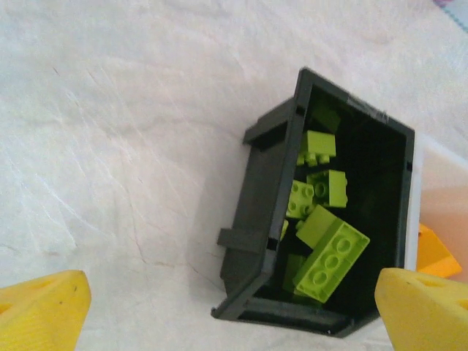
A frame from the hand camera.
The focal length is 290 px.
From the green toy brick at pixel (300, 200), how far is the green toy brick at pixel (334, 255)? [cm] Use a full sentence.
The direct distance between the green toy brick at pixel (300, 200) and the green toy brick at pixel (334, 255) works out to 5.2 cm.
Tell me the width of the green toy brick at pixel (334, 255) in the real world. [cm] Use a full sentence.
The span of the green toy brick at pixel (334, 255) from edge to edge is 3.2 cm.
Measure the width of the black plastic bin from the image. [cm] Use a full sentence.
The black plastic bin is approximately 12.8 cm in width.
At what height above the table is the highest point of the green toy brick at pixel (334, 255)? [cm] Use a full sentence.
Measured up from the table, the highest point of the green toy brick at pixel (334, 255) is at 5.8 cm.
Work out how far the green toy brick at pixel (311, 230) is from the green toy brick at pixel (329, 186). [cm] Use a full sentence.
The distance of the green toy brick at pixel (311, 230) from the green toy brick at pixel (329, 186) is about 4.5 cm.
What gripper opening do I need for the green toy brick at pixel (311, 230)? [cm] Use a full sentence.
A gripper closing on the green toy brick at pixel (311, 230) needs an opening of about 1.8 cm.
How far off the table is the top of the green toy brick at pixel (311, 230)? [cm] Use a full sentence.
Measured up from the table, the highest point of the green toy brick at pixel (311, 230) is at 4.9 cm.
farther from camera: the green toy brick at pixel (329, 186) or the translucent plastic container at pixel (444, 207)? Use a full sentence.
Out of the green toy brick at pixel (329, 186) and the translucent plastic container at pixel (444, 207), the one further from the camera is the translucent plastic container.
